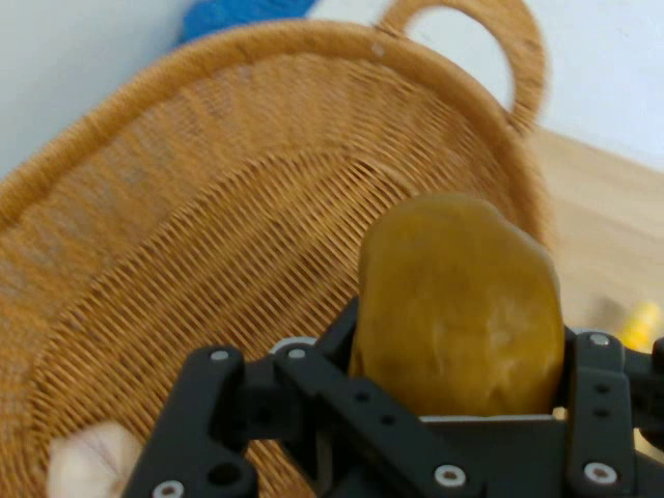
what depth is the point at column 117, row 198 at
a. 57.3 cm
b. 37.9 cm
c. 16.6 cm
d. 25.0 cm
b.
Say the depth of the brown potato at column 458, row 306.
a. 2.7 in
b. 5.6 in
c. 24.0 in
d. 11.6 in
b.
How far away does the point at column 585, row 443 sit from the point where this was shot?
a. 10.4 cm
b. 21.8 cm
a.
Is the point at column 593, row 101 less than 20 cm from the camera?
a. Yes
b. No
b.
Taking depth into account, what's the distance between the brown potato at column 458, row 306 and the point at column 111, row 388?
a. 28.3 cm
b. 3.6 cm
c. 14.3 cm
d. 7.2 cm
a.
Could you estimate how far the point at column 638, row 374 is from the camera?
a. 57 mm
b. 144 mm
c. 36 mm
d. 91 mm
b.
